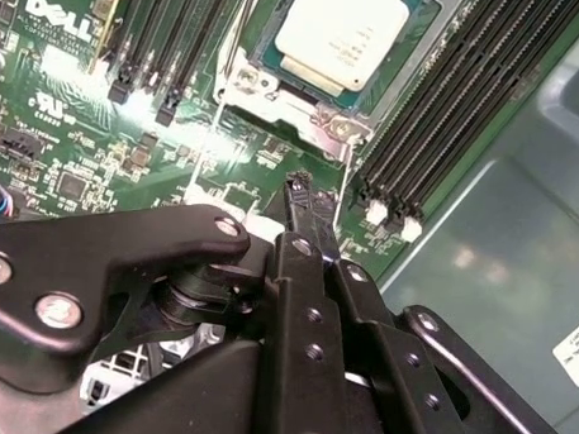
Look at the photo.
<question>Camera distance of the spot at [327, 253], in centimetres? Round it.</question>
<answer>14 cm</answer>
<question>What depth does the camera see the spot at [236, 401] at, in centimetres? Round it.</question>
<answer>7 cm</answer>
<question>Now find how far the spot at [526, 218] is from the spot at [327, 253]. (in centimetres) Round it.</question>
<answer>11 cm</answer>
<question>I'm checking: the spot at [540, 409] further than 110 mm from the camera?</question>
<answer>Yes</answer>
